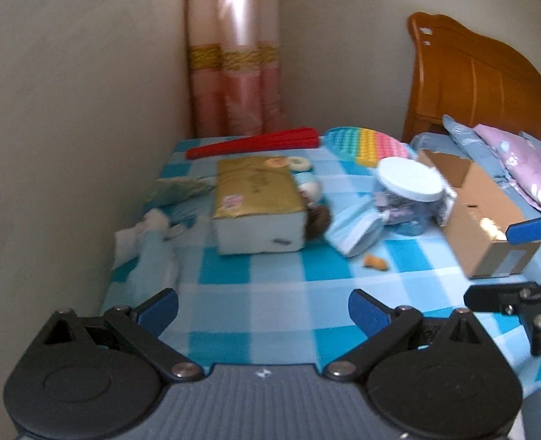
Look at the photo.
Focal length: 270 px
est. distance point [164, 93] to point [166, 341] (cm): 44.8
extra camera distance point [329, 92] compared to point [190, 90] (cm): 50.3
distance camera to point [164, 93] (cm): 45.2
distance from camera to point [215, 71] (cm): 60.5
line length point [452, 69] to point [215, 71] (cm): 111.7
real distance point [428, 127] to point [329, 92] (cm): 50.9
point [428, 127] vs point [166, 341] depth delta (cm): 84.7
